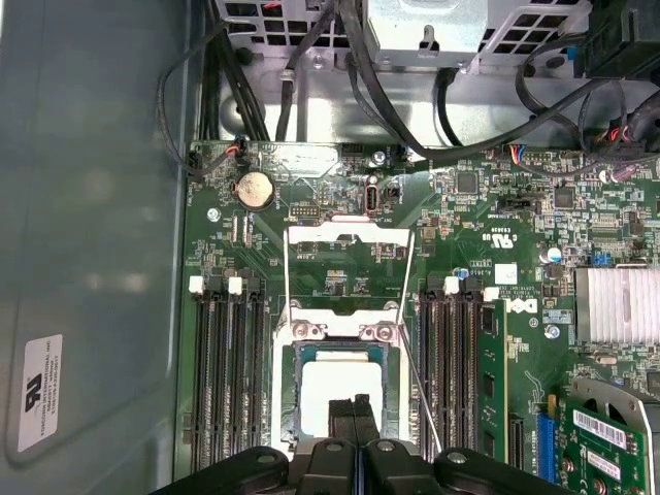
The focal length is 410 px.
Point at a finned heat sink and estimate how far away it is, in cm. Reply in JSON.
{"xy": [619, 305], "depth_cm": 22.6}
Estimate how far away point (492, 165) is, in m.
0.24
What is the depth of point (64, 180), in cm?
12.6
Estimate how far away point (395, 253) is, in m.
0.23
